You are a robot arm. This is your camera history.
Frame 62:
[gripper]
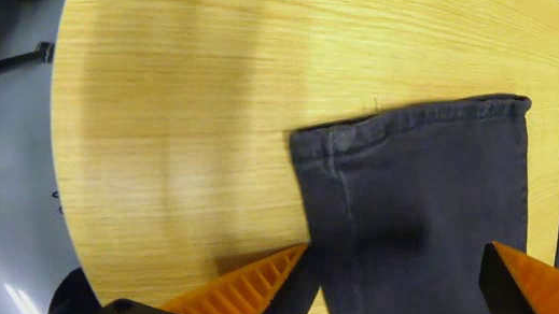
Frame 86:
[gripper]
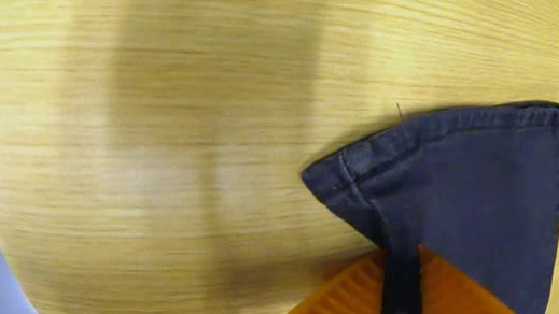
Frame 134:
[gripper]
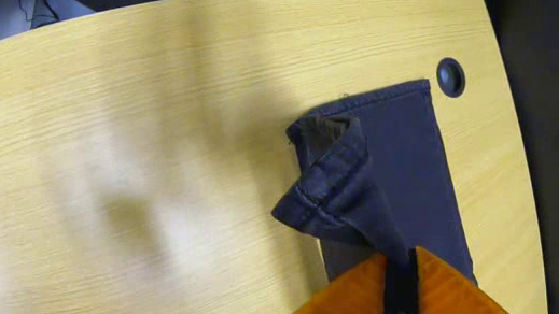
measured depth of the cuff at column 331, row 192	15.3 cm.
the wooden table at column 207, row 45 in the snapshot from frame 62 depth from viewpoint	13.2 cm.
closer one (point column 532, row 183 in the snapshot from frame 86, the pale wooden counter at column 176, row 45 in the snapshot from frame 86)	The pale wooden counter at column 176, row 45 in the snapshot from frame 86.
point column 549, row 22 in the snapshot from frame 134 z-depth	32.2 cm.
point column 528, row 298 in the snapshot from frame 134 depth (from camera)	46.3 cm.
